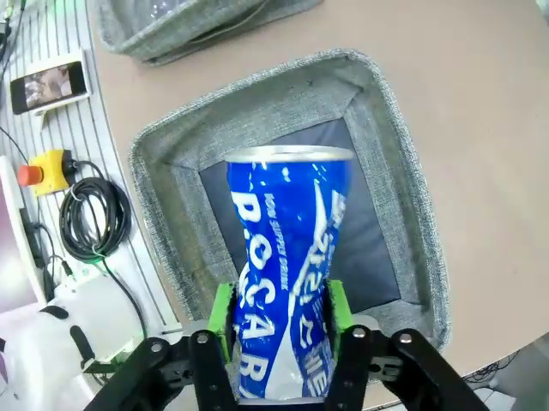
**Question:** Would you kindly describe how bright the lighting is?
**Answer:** Bright, with some washed-out areas.

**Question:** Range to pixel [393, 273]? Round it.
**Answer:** 0.31 metres.

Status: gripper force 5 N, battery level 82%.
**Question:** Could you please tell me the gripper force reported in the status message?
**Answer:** 5 N

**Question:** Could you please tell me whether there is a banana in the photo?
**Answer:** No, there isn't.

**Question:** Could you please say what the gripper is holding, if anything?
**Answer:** A crumpled blue and white can.

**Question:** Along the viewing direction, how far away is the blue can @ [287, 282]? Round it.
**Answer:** 0.11 metres.

